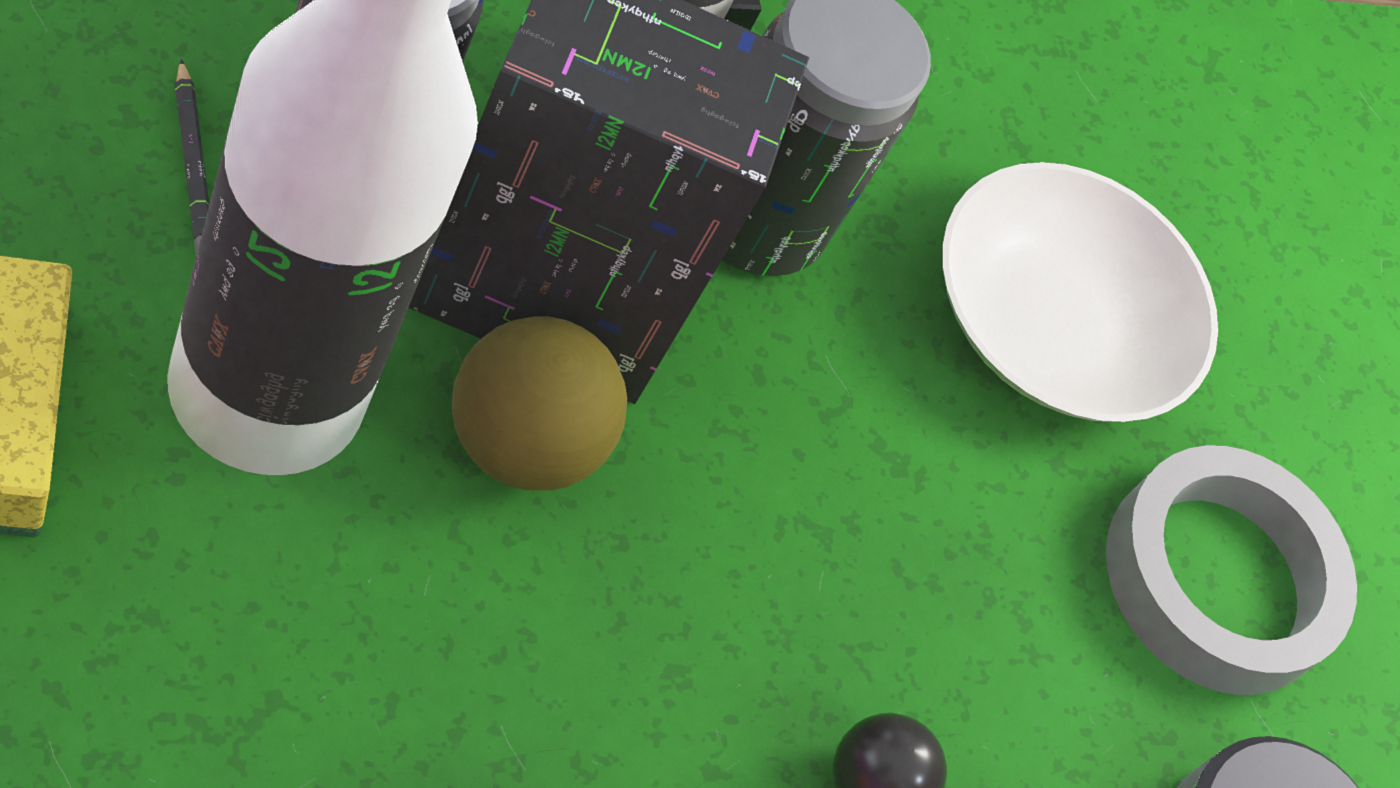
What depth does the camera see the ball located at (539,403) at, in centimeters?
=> The camera is 86.4 centimeters from the ball located at (539,403).
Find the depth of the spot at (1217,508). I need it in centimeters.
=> The depth is 102.0 centimeters.
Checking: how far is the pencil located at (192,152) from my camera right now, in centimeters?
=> Depth: 93.5 centimeters.
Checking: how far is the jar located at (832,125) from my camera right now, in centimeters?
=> Maybe 91.1 centimeters.
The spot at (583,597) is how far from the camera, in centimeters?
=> I'd say 90.1 centimeters.
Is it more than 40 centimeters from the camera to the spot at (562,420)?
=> yes
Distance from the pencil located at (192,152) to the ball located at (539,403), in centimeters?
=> Best guess: 18.8 centimeters.
